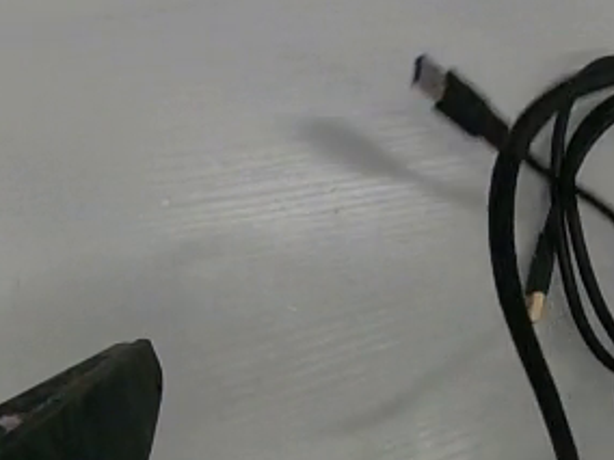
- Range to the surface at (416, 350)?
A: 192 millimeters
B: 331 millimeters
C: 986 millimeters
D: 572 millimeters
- B
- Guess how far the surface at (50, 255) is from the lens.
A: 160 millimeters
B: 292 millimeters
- B
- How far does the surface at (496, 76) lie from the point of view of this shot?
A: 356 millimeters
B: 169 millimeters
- A
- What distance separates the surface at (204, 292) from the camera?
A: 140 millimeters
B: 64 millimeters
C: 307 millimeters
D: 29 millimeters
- C
